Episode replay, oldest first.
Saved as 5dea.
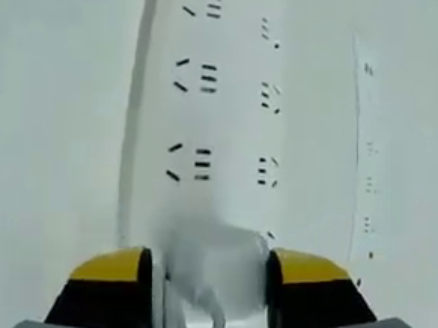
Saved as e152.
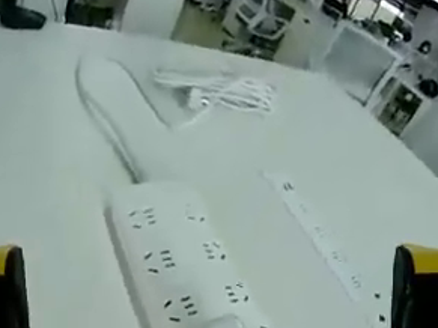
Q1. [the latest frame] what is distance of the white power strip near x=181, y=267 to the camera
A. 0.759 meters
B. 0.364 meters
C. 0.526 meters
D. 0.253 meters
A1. D

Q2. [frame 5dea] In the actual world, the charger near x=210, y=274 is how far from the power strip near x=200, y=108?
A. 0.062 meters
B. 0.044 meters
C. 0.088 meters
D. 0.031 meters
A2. C

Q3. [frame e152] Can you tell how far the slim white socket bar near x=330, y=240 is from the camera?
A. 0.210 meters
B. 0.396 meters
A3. B

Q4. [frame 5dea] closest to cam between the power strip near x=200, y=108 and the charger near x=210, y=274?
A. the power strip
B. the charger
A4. B

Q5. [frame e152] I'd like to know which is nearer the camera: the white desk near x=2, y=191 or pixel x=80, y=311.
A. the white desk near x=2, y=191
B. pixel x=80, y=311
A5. B

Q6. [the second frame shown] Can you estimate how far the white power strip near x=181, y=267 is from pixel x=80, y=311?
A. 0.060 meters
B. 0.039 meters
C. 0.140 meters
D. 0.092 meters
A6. D

